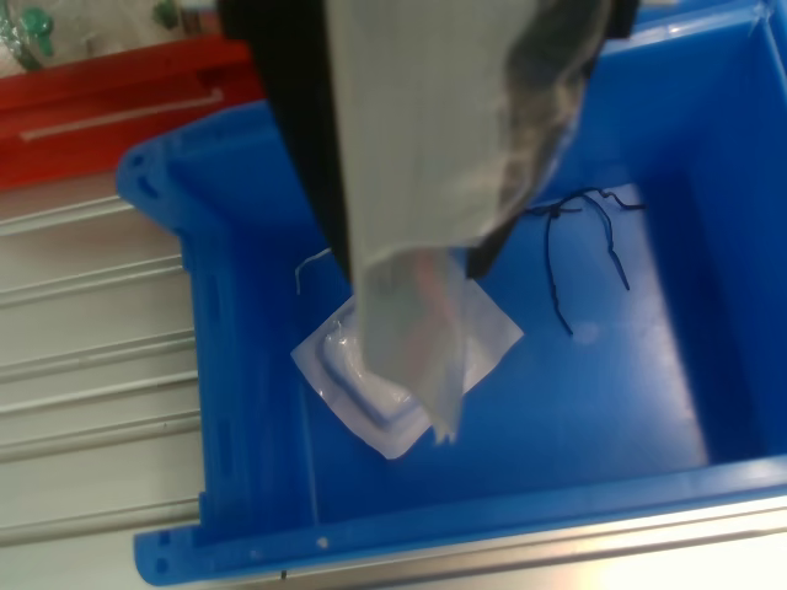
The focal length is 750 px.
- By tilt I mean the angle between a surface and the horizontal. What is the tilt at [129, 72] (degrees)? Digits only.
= 2
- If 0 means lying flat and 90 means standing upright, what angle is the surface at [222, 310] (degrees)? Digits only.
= 21
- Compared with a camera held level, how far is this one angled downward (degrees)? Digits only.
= 72
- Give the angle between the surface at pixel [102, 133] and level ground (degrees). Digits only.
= 87
